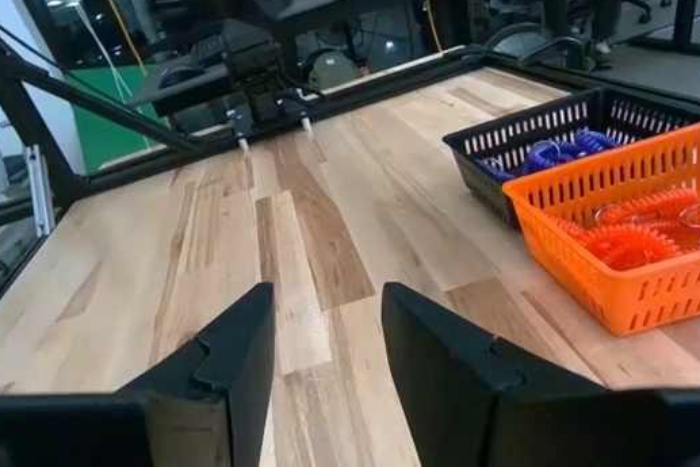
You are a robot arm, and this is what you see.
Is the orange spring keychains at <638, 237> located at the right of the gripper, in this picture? yes
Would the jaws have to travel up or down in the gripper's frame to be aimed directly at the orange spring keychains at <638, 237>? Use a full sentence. In the tool frame, pointing straight at the orange spring keychains at <638, 237> requires the gripper to move down.
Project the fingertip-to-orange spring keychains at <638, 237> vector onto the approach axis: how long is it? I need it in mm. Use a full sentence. Ignoring sideways offset, the orange spring keychains at <638, 237> is ahead of the fingertips along the gripper's pointing direction by 145 mm.
